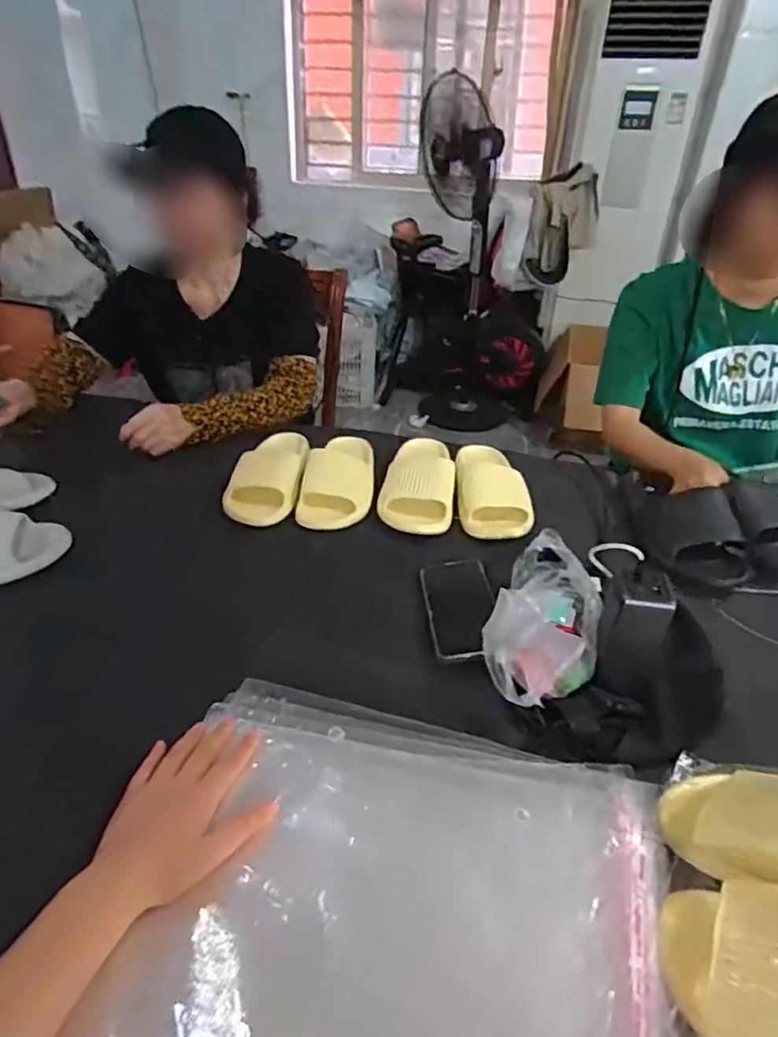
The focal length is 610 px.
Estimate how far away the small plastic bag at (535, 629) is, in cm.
62.2
